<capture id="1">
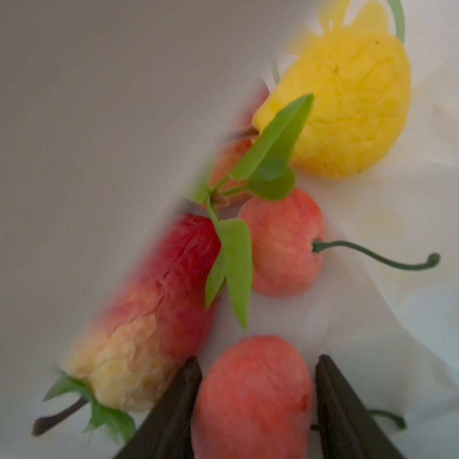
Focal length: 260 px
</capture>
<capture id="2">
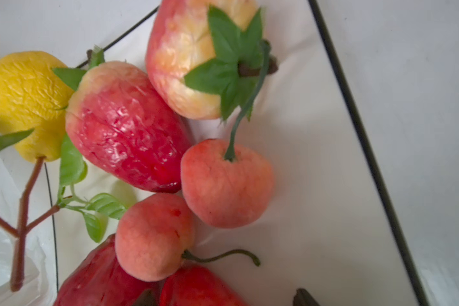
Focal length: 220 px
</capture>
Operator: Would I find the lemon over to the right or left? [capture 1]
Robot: right
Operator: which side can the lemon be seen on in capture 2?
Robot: left
